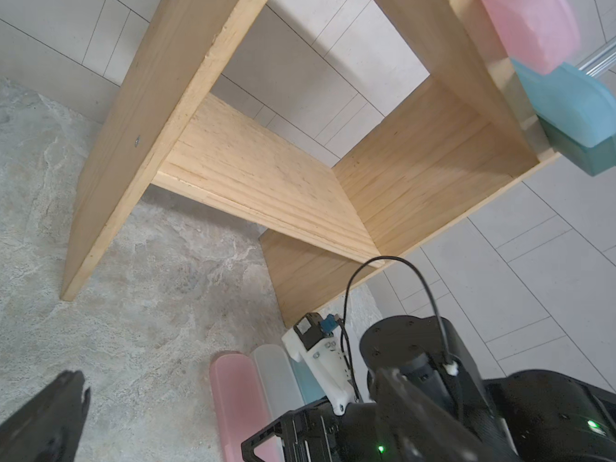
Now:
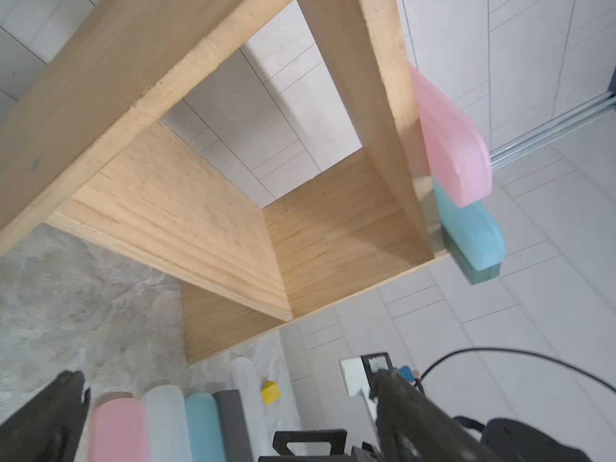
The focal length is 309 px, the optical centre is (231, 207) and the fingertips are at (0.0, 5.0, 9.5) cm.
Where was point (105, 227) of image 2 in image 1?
[197, 182]
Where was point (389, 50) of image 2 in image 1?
out of view
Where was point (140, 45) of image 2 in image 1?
[200, 14]
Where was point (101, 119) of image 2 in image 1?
[182, 80]
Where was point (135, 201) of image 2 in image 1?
[215, 163]
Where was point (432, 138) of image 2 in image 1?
[496, 6]
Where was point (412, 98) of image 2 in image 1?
out of view
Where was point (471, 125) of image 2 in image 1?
out of view
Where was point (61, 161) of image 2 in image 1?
[157, 127]
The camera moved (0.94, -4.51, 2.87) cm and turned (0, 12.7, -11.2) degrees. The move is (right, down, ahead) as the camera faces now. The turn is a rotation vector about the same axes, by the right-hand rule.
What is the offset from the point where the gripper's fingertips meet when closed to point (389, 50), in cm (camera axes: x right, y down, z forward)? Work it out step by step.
In image 1: out of view, so can't triangulate
Depth ≈ 15.8 cm
Right of the camera ≈ 8.1 cm
Down from the camera ≈ -7.5 cm
Offset = (right, down, depth) − fingertips = (8.1, -7.5, 15.8) − (0.0, 5.0, 9.5) = (8.1, -12.5, 6.3) cm
Between the fingers? no
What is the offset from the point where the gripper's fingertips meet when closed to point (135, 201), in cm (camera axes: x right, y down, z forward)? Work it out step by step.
In image 1: (215, 163)
Lens distortion: small, but non-square pixels can throw off triangulation
Depth ≈ 27.3 cm
Right of the camera = (x − centre x) × depth / focal length = (135 − 231) × 27.3 / 309 = -8.5 cm
Down from the camera = (y − centre y) × depth / focal length = (201 − 207) × 27.3 / 309 = -0.5 cm
Offset = (right, down, depth) − fingertips = (-8.5, -0.5, 27.3) − (0.0, 5.0, 9.5) = (-8.5, -5.5, 17.8) cm
Between the fingers? no
